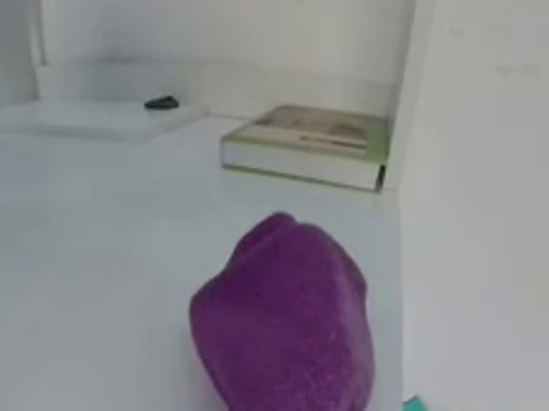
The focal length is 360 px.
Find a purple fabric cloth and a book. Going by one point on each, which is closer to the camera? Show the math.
Purple fabric cloth: at (280, 328), depth ≈ 10.2 cm
Book: at (314, 145), depth ≈ 33.9 cm
Depths: 10.2 < 33.9
Answer: purple fabric cloth
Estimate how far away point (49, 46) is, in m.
0.59
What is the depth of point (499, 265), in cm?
61.0
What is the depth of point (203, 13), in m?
0.51
